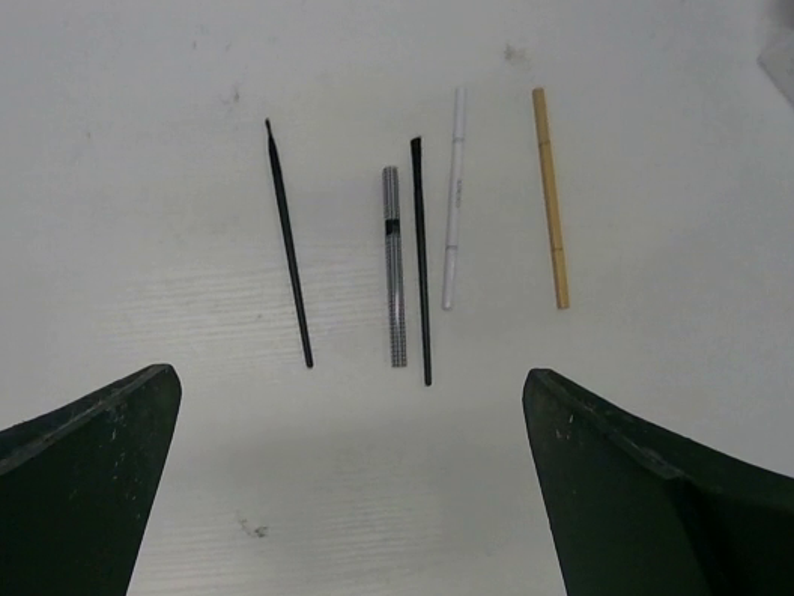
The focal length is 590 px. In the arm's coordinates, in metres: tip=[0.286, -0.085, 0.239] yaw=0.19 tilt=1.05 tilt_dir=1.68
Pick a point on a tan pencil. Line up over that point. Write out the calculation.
Tan pencil: at (551, 199)
Spot straight below the gripper: (315, 394)
Error right in the image: about 0.153 m
Error up in the image: about 0.129 m
Image right, in the arm's axes = (cos(yaw), sin(yaw)) = (cos(0.19), sin(0.19)) = (0.982, 0.189)
Image up, in the arm's axes = (-sin(yaw), cos(yaw)) = (-0.189, 0.982)
Move = error right * image right + error up * image up = 0.153 * (0.982, 0.189) + 0.129 * (-0.189, 0.982) = (0.126, 0.156) m
New position = tip + move = (0.286, -0.085) + (0.126, 0.156) = (0.412, 0.071) m
Length of the move = sqrt(0.126^2 + 0.156^2) = 0.201 m
Lined up already (within 0.02 m)? 0.201 >= 0.02, so no
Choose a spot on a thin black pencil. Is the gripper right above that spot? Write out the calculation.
Thin black pencil: at (289, 249)
Spot straight below the gripper: (315, 394)
Error right in the image: about -0.019 m
Error up in the image: about 0.089 m
Image right, in the arm's axes = (cos(yaw), sin(yaw)) = (cos(0.19), sin(0.19)) = (0.982, 0.189)
Image up, in the arm's axes = (-sin(yaw), cos(yaw)) = (-0.189, 0.982)
Move = error right * image right + error up * image up = -0.019 * (0.982, 0.189) + 0.089 * (-0.189, 0.982) = (-0.035, 0.084) m
New position = tip + move = (0.286, -0.085) + (-0.035, 0.084) = (0.251, -0.001) m
Length of the move = sqrt((-0.035)^2 + 0.084^2) = 0.091 m
Lined up (within 0.02 m)? 0.091 >= 0.02, so no
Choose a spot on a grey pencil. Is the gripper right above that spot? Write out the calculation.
Grey pencil: at (394, 268)
Spot straight below the gripper: (315, 394)
Error right in the image: about 0.048 m
Error up in the image: about 0.078 m
Image right, in the arm's axes = (cos(yaw), sin(yaw)) = (cos(0.19), sin(0.19)) = (0.982, 0.189)
Image up, in the arm's axes = (-sin(yaw), cos(yaw)) = (-0.189, 0.982)
Move = error right * image right + error up * image up = 0.048 * (0.982, 0.189) + 0.078 * (-0.189, 0.982) = (0.032, 0.086) m
New position = tip + move = (0.286, -0.085) + (0.032, 0.086) = (0.318, 0.001) m
Length of the move = sqrt(0.032^2 + 0.086^2) = 0.092 m
Lined up (within 0.02 m)? 0.092 >= 0.02, so no
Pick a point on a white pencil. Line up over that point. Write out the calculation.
White pencil: at (453, 203)
Spot straight below the gripper: (315, 394)
Error right in the image: about 0.087 m
Error up in the image: about 0.123 m
Image right, in the arm's axes = (cos(yaw), sin(yaw)) = (cos(0.19), sin(0.19)) = (0.982, 0.189)
Image up, in the arm's axes = (-sin(yaw), cos(yaw)) = (-0.189, 0.982)
Move = error right * image right + error up * image up = 0.087 * (0.982, 0.189) + 0.123 * (-0.189, 0.982) = (0.062, 0.137) m
New position = tip + move = (0.286, -0.085) + (0.062, 0.137) = (0.348, 0.052) m
Length of the move = sqrt(0.062^2 + 0.137^2) = 0.150 m
Lined up already (within 0.02 m)? 0.150 >= 0.02, so no
